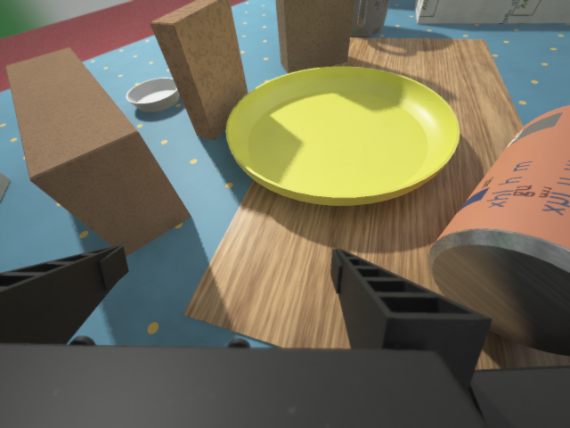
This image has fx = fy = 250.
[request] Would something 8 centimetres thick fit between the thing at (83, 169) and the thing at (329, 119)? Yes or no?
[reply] no
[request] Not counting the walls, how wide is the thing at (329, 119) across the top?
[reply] 18 centimetres
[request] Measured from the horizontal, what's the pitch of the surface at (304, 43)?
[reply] 90 deg
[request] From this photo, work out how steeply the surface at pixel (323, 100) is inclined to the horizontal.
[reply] 0 deg
